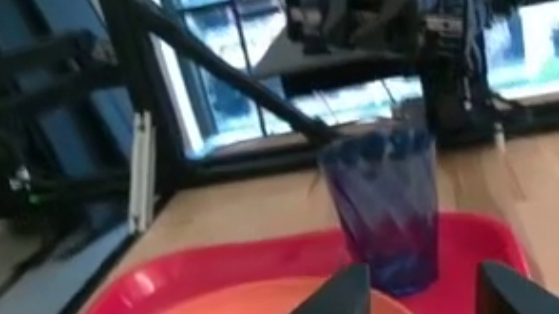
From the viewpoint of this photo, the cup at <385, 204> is 439 mm away.
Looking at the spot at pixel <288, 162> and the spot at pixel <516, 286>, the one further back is the spot at pixel <288, 162>.
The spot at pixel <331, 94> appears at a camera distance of 1098 mm.
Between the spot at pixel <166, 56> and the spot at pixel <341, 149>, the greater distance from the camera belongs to the spot at pixel <166, 56>.
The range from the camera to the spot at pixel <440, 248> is 520 mm.
